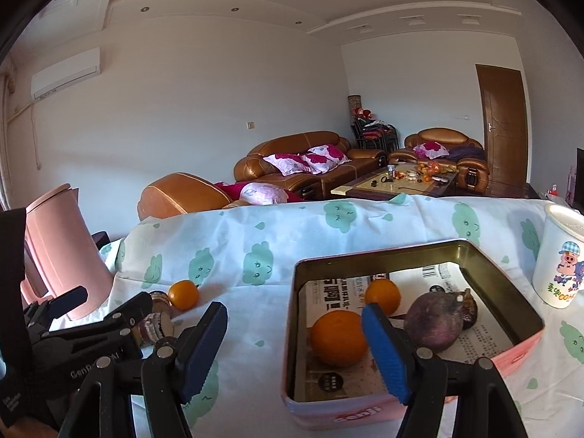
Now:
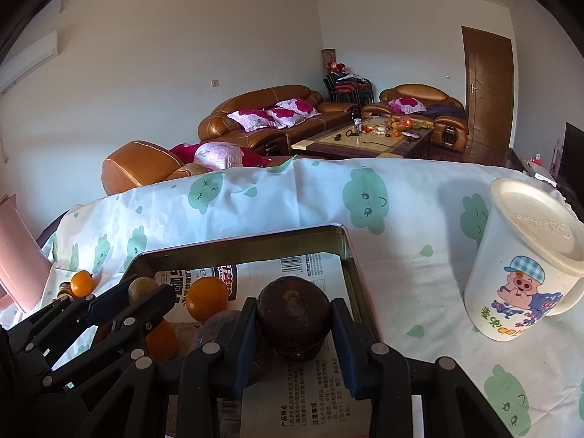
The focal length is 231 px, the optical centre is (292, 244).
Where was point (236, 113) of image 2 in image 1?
[272, 156]
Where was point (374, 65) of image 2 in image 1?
[398, 111]
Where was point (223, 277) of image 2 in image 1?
hidden
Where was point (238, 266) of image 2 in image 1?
[390, 274]
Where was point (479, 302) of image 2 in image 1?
[546, 281]
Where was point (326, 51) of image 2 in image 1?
[352, 97]
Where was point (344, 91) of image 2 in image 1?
[371, 137]
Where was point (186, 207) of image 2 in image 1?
[323, 226]
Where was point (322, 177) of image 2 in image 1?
[434, 208]
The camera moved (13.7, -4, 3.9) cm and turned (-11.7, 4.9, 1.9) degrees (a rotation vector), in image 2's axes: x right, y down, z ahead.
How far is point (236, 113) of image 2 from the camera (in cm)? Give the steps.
Match in image 1: (272, 156)
Lens distortion: too large to triangulate
Depth: about 212.5 cm
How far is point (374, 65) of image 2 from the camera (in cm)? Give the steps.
Match in image 1: (398, 111)
Lens distortion: too large to triangulate
Depth: about 292.6 cm
